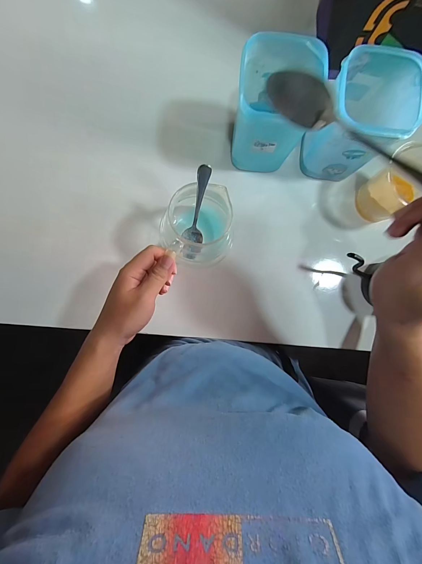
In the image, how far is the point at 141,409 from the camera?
262mm

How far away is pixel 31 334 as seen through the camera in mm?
1014

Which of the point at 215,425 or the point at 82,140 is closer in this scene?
the point at 215,425

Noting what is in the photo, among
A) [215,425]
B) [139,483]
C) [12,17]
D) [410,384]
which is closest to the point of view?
[139,483]

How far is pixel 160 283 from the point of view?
320 millimetres

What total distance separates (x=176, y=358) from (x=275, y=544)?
21.5cm

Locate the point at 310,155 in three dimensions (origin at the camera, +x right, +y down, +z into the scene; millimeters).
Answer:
(151, -192, 422)

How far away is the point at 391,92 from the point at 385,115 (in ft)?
0.089

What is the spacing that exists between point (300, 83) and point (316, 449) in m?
0.293

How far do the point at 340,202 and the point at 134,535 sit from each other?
0.483 metres

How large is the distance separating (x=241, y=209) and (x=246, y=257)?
0.077 m

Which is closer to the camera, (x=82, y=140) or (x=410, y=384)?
(x=410, y=384)

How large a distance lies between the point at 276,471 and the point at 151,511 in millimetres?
84

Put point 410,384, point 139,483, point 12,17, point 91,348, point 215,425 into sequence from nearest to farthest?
point 139,483 → point 215,425 → point 410,384 → point 91,348 → point 12,17

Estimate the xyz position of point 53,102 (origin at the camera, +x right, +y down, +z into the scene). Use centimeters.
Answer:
(-25.9, -29.6, 45.8)

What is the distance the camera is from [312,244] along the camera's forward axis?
45.4 cm

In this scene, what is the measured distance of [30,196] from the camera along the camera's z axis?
441 mm

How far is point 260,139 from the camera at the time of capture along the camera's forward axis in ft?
1.182

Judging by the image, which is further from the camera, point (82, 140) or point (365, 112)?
point (82, 140)

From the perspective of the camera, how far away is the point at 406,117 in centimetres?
34.0

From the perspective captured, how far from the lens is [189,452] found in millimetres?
200

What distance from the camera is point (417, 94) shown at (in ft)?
1.054

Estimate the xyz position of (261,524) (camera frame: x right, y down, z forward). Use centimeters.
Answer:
(2.8, 13.6, 15.6)
